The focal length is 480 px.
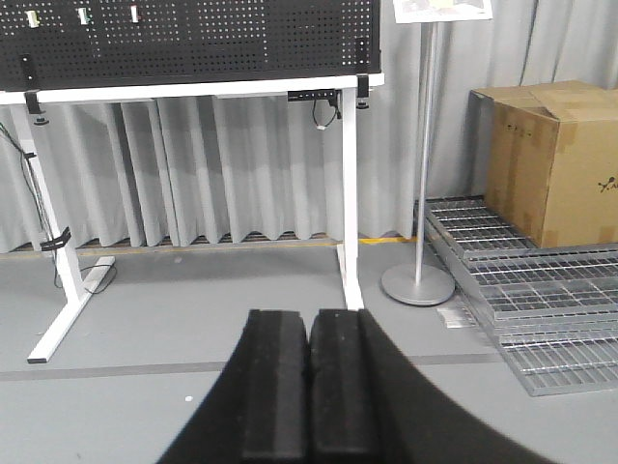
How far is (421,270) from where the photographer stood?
6.026 ft

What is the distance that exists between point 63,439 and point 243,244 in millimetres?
1119

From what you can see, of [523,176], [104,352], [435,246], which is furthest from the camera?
[435,246]

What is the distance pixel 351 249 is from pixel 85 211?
49.93 inches

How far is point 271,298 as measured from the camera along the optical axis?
184.2 cm

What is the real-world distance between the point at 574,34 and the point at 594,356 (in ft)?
4.438

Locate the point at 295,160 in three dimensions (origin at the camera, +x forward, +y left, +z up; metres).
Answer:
(2.093, 0.059, 0.248)

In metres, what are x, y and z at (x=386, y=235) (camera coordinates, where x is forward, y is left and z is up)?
(2.279, -0.367, -0.083)

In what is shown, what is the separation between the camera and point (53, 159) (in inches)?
81.73

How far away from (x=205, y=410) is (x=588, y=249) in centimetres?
189.1

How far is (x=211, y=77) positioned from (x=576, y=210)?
1253 millimetres

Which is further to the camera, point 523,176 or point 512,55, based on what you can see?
point 512,55

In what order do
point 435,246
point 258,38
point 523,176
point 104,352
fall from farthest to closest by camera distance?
point 435,246
point 523,176
point 104,352
point 258,38

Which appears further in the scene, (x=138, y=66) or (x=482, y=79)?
(x=482, y=79)

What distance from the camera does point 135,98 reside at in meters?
1.267

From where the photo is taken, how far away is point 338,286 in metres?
1.907

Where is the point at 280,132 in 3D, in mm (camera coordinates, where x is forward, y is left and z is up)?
(2067, 125, 366)

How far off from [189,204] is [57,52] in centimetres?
100.5

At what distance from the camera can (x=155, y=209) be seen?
2170 mm

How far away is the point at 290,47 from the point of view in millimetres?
1255

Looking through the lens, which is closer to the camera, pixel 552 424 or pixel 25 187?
pixel 552 424

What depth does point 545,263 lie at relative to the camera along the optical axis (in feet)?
5.578

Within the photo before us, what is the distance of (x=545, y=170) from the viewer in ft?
5.249
